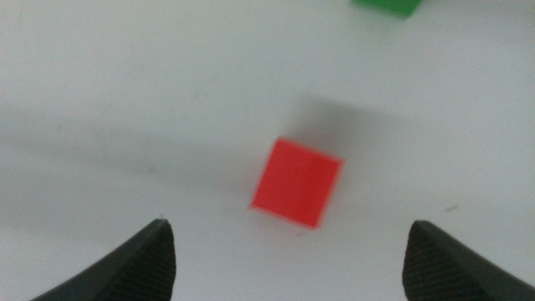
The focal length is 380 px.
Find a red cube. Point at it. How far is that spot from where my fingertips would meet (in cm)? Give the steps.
Where the fingertips would meet: pixel (288, 250), depth ~ 11.9 cm
Red cube: pixel (298, 181), depth ~ 22.5 cm
Forward = object depth - fingertip depth = 22.5 - 11.9 = 10.6 cm
Right of the fingertips ~ 1.1 cm
Down from the fingertips ~ -1.3 cm
Distance = sqrt(forward**2 + right**2 + down**2) = sqrt(10.6**2 + 1.1**2 + (-1.3)**2) = 10.7 cm
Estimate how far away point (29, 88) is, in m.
0.32
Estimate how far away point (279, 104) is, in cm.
31.6
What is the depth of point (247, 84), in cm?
31.6
